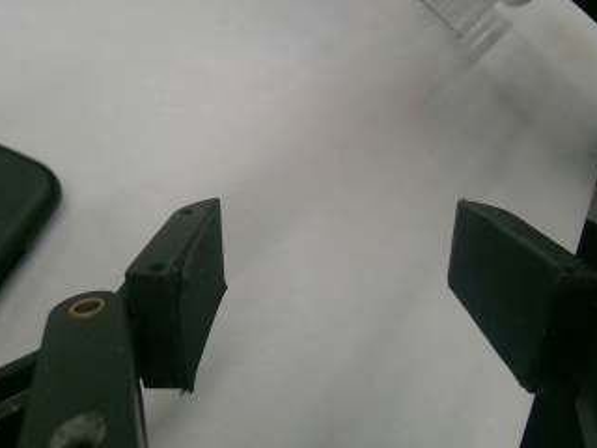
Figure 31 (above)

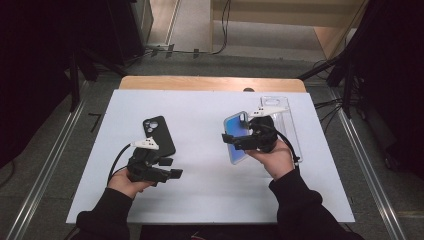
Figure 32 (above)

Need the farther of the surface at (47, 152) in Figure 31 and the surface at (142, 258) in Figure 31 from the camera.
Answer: the surface at (47, 152) in Figure 31
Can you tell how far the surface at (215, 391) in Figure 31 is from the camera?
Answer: 14.3 cm
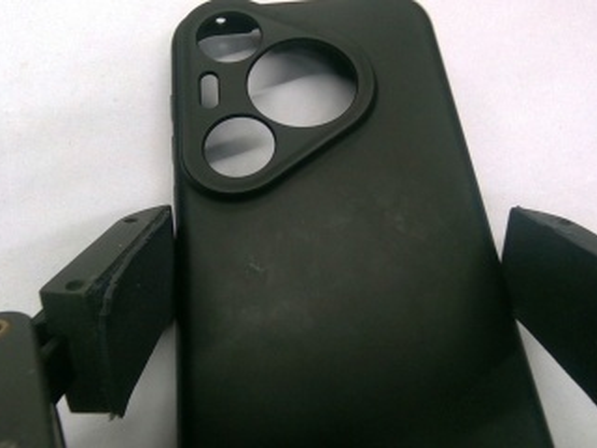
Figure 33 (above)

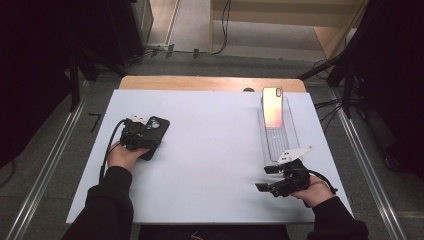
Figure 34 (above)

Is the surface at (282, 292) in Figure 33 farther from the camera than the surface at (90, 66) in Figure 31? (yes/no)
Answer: no
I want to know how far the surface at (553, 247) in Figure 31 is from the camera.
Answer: 7.7 cm
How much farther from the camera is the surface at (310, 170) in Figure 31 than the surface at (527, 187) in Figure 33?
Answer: 8.8 cm
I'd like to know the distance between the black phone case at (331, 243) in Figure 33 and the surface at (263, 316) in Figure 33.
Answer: 2.1 cm
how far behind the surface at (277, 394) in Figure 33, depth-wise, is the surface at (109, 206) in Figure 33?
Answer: 2.9 cm
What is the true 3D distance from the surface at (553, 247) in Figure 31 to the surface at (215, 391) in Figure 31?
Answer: 11.6 cm
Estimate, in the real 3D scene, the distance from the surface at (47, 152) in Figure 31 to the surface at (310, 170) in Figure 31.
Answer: 11.3 cm
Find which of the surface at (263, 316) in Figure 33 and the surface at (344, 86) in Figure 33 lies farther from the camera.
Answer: the surface at (344, 86) in Figure 33
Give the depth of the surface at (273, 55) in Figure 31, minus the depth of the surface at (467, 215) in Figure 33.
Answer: 13.6 cm
